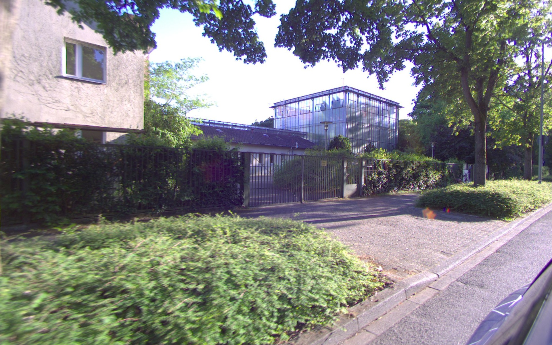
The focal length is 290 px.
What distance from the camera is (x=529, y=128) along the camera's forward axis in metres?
17.5

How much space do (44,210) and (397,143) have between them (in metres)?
47.8

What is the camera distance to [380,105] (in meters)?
44.0

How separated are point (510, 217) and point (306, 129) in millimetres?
36136

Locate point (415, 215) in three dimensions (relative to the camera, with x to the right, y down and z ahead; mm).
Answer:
(4188, 1290, 8328)

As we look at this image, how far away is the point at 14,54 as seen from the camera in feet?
7.53

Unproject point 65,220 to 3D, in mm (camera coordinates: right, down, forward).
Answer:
(-4103, 976, 5651)

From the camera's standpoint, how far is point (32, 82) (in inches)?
376

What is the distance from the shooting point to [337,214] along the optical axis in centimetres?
828

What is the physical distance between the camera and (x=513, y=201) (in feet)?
28.7

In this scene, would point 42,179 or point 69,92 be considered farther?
point 69,92

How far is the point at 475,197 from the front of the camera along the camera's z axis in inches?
353

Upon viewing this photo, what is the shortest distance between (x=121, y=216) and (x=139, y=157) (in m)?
1.38

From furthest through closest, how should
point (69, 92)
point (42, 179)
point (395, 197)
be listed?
point (395, 197) > point (69, 92) > point (42, 179)

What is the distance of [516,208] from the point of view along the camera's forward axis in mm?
8571

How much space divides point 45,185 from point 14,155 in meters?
0.76

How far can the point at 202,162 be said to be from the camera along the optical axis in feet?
25.3

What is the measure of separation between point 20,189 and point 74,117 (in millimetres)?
5753

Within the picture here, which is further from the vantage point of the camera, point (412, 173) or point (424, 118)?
point (424, 118)

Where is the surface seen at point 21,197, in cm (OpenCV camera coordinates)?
(-475, 52, 541)

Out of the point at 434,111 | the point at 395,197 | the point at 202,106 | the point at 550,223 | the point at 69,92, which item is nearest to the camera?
the point at 550,223

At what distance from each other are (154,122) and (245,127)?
24.0 meters

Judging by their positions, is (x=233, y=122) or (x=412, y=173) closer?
(x=412, y=173)
